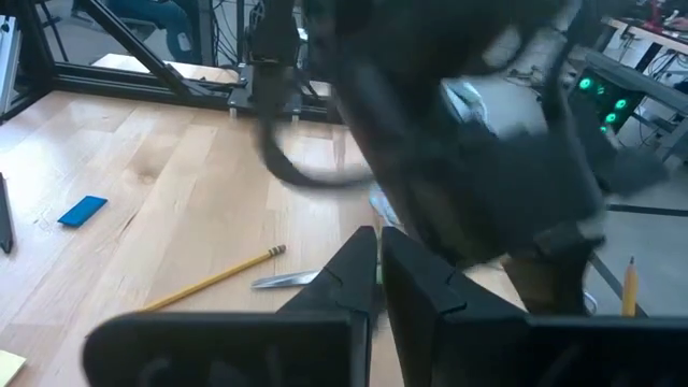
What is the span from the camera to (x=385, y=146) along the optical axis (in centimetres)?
16.1

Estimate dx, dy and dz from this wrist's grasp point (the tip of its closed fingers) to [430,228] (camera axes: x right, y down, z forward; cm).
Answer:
(2.9, -0.1, 4.9)

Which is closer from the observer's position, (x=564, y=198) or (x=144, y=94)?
(x=564, y=198)

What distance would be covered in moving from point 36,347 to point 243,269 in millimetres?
168

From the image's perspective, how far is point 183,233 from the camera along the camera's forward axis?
0.383 m

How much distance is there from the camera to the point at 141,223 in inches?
15.10

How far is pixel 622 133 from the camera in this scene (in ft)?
9.240

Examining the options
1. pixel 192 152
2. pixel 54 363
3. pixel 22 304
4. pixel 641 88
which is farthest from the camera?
pixel 641 88

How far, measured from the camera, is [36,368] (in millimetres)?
258

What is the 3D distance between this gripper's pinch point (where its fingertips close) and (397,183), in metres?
0.060

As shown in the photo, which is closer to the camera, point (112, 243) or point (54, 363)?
point (54, 363)

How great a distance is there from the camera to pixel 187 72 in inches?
27.84

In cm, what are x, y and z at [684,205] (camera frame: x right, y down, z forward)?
(218.4, 9.8, 221.4)

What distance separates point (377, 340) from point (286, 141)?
0.351 m

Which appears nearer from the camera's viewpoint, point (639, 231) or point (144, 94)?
point (144, 94)

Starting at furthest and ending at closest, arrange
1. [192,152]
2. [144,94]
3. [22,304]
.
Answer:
[144,94], [192,152], [22,304]

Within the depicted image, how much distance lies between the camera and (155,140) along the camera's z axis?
510mm

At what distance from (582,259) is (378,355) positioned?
0.207m

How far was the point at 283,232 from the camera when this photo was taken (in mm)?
409

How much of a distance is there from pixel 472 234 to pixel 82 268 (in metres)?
0.357

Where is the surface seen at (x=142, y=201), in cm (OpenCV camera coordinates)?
(-23.8, 1.3, 41.0)

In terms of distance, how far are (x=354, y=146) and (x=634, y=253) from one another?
76.07 inches

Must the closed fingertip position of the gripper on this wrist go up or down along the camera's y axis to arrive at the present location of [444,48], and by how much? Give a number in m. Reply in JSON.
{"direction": "up", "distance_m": 0.077}

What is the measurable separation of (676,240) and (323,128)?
91.10 inches

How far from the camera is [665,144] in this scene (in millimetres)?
2457

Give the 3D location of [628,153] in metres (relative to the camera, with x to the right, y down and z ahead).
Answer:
(0.133, -0.017, 0.161)

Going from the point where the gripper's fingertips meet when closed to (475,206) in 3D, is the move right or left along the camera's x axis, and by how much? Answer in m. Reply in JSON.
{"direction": "right", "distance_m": 0.045}
